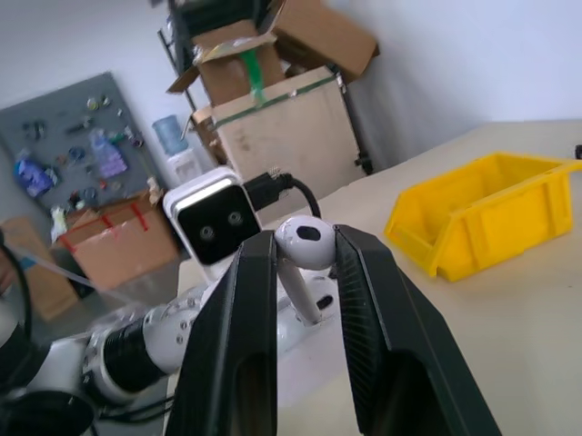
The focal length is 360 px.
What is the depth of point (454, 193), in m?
0.453
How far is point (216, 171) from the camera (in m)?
0.207
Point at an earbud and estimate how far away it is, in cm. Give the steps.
Position in the image: (306, 238)
Endpoints: (305, 215), (305, 268)
Size in pixels = 268 − 215 = 53 px
Physical size ≈ 1.6 cm
Depth = focal length × physical size / size in pixels = 360 × 1.6 / 53 = 10.9 cm
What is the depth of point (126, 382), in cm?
28.2
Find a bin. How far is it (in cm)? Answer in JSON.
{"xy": [474, 217], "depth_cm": 34.5}
